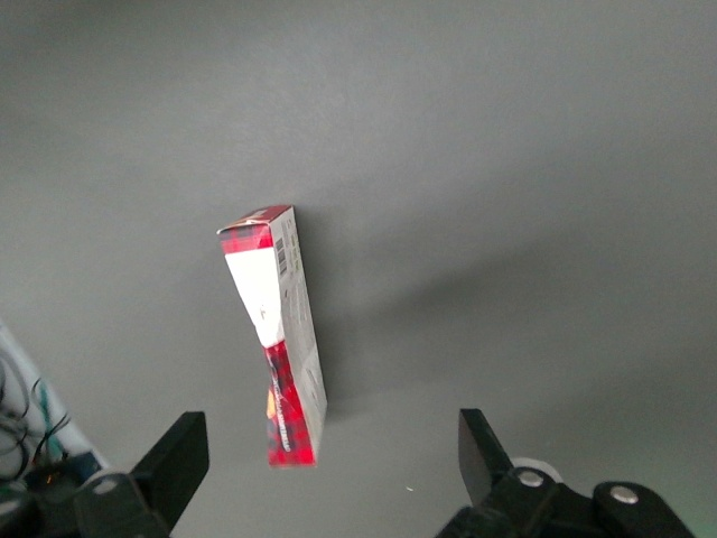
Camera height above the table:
40.9 cm.
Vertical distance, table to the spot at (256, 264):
10.0 cm.
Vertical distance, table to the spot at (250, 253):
10.0 cm.
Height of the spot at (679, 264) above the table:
0.0 cm.
